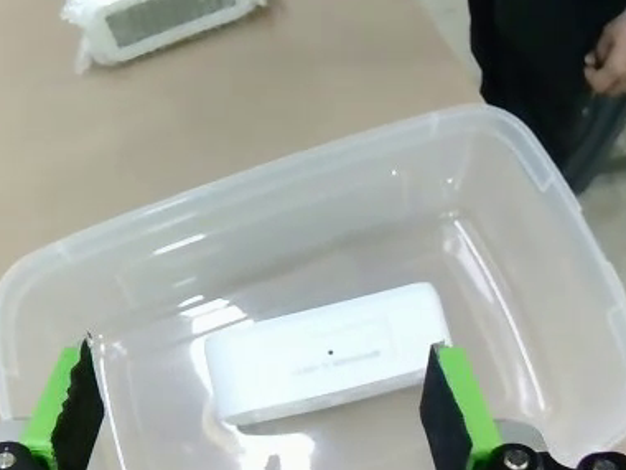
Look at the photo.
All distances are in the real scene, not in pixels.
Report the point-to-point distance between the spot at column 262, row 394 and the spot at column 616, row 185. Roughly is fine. approximately 1437 mm
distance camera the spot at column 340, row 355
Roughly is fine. approximately 314 mm
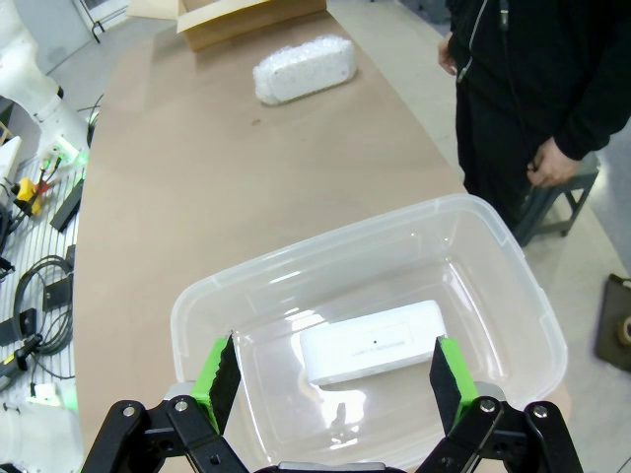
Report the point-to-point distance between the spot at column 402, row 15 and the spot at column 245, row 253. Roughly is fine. approximately 2658 mm
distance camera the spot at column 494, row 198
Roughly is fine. approximately 765 mm
